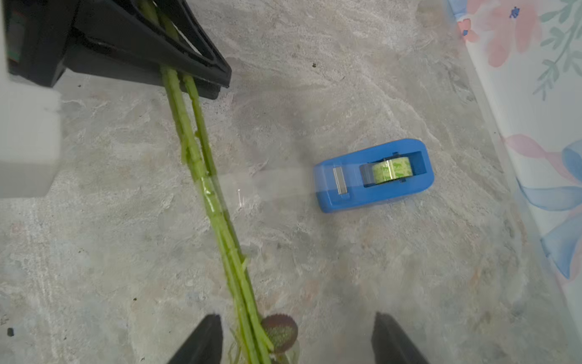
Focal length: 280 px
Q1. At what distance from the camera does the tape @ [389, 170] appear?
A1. about 27.3 centimeters

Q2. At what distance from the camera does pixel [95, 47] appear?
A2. about 14.1 centimeters

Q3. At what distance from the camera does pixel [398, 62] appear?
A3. about 36.2 centimeters

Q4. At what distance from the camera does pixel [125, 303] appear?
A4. about 25.9 centimeters

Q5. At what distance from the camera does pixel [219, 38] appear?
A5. about 31.6 centimeters

